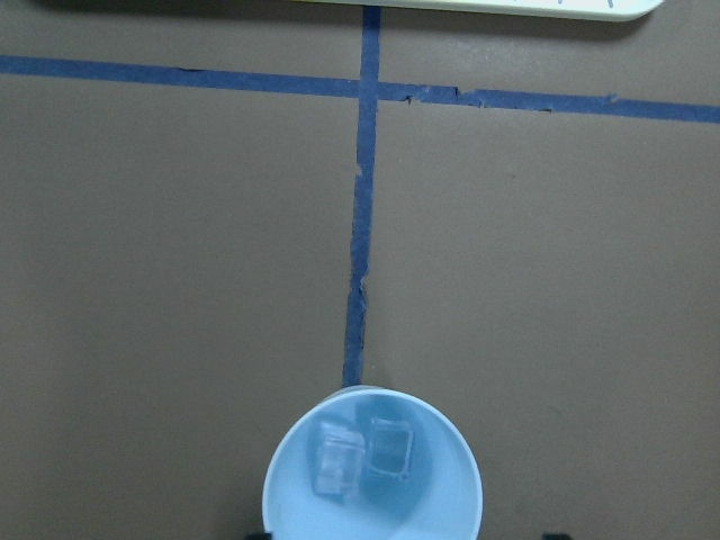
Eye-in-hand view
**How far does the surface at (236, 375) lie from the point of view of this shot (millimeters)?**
Depth: 264 millimeters.

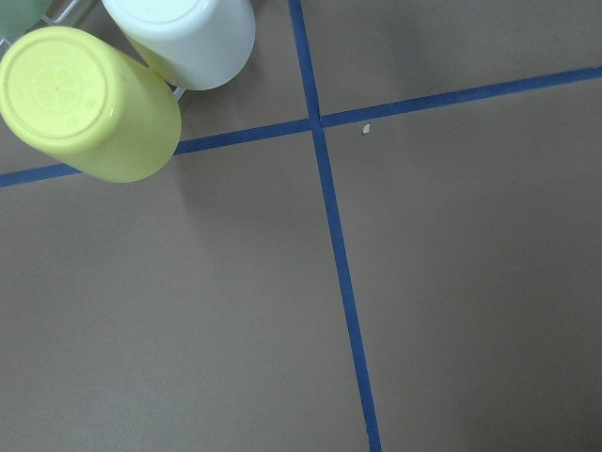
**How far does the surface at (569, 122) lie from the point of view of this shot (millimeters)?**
Depth: 360 millimeters.

